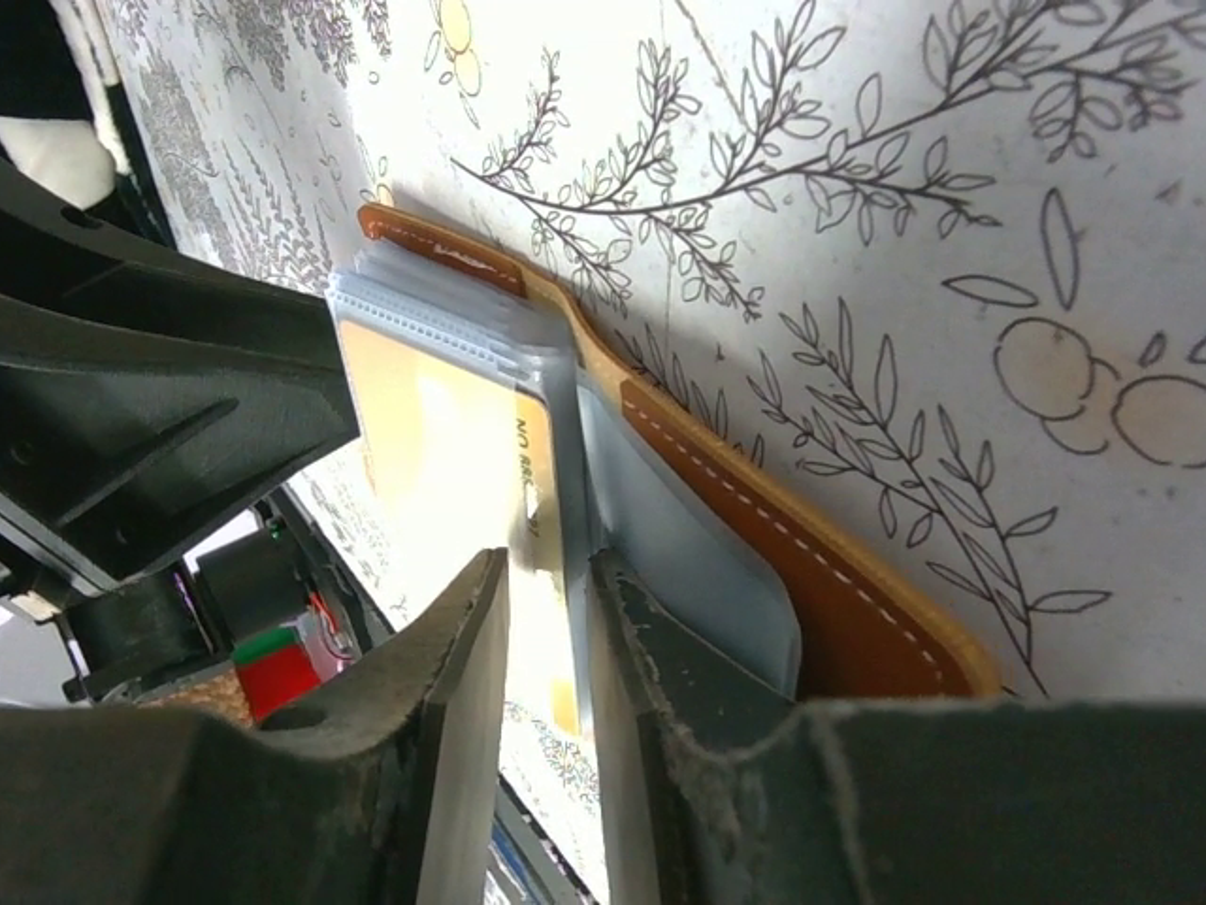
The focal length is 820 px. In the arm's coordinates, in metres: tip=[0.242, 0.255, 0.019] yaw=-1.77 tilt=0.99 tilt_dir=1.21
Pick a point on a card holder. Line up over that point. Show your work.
Card holder: pixel (890, 649)
Where the gripper would land: (546, 562)
Gap right in the picture ~ 0.057 m
Gap up in the picture ~ 0.031 m, ignoring height (the point only appears below the landing spot because of the viewpoint)
Picture right, in the arm's axes = (cos(yaw), sin(yaw)) = (cos(-1.77), sin(-1.77)) = (-0.198, -0.980)
Picture up, in the arm's axes = (-sin(yaw), cos(yaw)) = (0.980, -0.198)
Move = gap right * picture right + gap up * picture up = 0.057 * (-0.198, -0.980) + 0.031 * (0.980, -0.198) = (0.019, -0.062) m
New position = tip + move = (0.242, 0.255) + (0.019, -0.062) = (0.261, 0.193) m
Length of the move = sqrt(0.019**2 + (-0.062)**2) = 0.065 m
Already lined up (within 0.02 m)? 0.065 >= 0.02, so no
